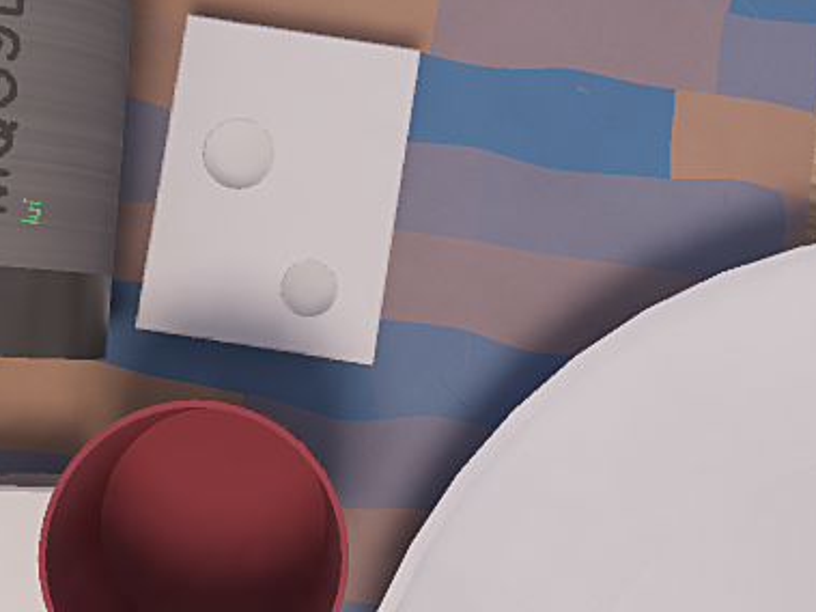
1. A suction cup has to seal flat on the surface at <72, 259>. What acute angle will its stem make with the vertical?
~56 deg
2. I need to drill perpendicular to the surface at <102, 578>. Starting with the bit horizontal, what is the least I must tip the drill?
~5 deg
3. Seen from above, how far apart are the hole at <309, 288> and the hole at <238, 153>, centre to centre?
~29 mm
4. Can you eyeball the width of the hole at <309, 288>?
~11 mm
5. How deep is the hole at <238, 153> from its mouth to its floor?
~3 mm
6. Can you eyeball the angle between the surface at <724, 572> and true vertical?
~90 deg
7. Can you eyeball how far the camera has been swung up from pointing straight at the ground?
~3 deg
